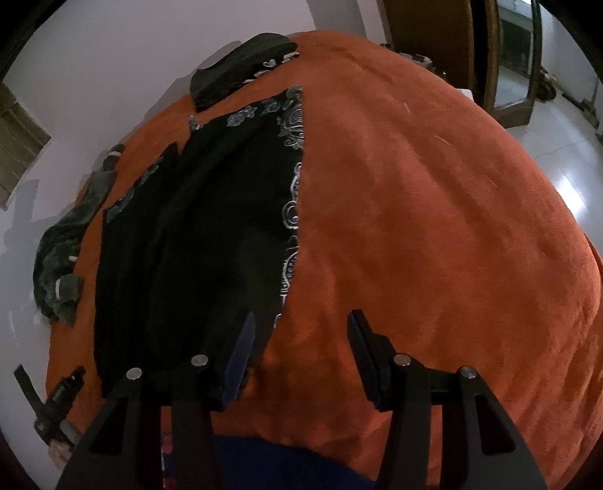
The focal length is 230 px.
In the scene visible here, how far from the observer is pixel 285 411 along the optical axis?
6.82 inches

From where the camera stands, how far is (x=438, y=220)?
19.1 centimetres

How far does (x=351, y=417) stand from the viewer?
6.01 inches

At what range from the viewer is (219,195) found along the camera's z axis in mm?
307

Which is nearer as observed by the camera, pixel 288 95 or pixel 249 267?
pixel 249 267

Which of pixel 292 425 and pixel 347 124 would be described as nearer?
pixel 292 425

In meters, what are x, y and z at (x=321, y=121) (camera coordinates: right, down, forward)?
(0.034, -0.193, 0.304)

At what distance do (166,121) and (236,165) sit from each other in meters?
0.543

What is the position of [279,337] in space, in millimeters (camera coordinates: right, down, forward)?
(-18, 78, 205)

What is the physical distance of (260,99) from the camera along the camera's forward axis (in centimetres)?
40.6

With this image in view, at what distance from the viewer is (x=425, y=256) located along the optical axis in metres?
0.184

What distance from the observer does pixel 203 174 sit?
0.338 m

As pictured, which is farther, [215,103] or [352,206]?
[215,103]

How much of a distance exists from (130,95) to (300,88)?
37.52 inches

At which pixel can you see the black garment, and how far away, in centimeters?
[207,245], 27.5 centimeters

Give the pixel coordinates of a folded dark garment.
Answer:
(237,72)

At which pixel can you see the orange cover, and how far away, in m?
(433,226), 0.191 m

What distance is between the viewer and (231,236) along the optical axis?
0.878 feet

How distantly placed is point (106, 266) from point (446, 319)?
566 millimetres

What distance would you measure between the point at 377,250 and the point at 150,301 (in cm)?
29.3
